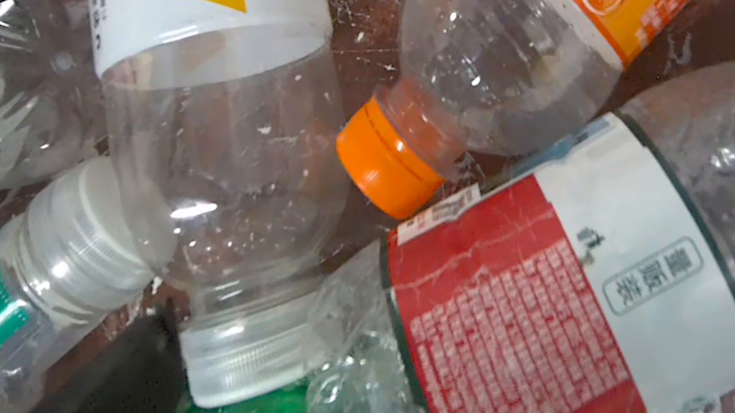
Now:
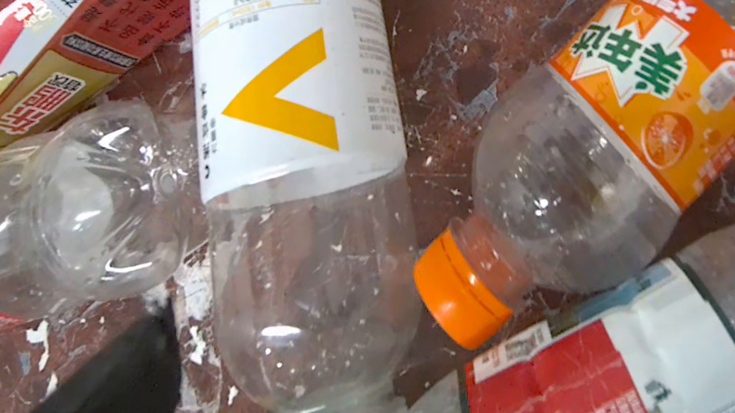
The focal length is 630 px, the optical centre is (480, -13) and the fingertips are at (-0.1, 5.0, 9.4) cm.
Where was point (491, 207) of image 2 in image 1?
[419, 71]
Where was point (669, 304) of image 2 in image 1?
[606, 153]
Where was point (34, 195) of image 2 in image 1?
out of view
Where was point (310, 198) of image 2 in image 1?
[229, 81]
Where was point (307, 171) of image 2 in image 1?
[212, 35]
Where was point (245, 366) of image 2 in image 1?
[154, 246]
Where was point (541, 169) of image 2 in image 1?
[472, 23]
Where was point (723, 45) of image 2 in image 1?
out of view
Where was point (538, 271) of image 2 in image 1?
[471, 134]
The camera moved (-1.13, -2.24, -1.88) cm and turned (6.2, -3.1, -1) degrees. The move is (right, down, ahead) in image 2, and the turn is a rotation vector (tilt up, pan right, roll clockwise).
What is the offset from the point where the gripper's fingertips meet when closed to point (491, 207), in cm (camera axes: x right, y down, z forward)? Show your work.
Same point in image 1: (419, 71)
Lens distortion: small, but non-square pixels can throw off triangulation
Depth by eye ≈ 18.0 cm
Right of the camera ≈ 0.3 cm
Down from the camera ≈ 5.9 cm
From the fingertips = (right, down, depth) - fingertips = (0.3, 5.9, 18.0) - (-0.1, 5.0, 9.4) = (0.4, 0.9, 8.6) cm
Would closing now pinch that exact spot? no
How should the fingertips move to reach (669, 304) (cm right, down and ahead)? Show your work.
Same point in image 1: (606, 153)
Lens distortion: small, but non-square pixels can throw off triangulation
Depth by eye ≈ 15.6 cm
Right of the camera ≈ 4.7 cm
Down from the camera ≈ 7.4 cm
From the fingertips = (right, down, depth) - fingertips = (4.7, 7.4, 15.6) - (-0.1, 5.0, 9.4) = (4.8, 2.4, 6.2) cm
Would closing now pinch that exact spot? no
